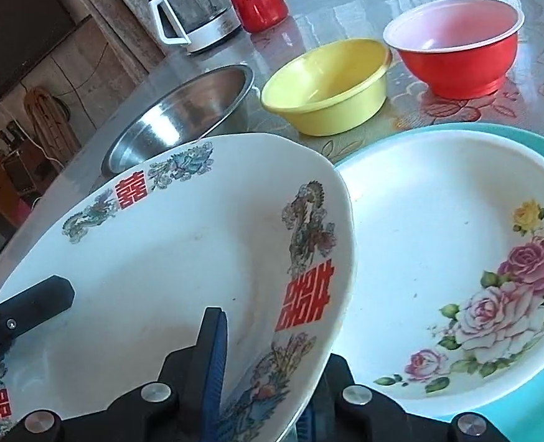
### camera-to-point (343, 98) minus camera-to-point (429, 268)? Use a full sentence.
Depth-wise, point (343, 98) exceeds point (429, 268) by 98mm.

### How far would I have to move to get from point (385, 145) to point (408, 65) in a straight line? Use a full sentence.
Point (408, 65) lies at a distance from point (385, 145) of about 102mm.

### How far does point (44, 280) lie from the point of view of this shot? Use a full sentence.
Point (44, 280) sits 190mm from the camera.

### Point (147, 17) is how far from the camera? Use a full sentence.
Point (147, 17) sits 1069mm from the camera.

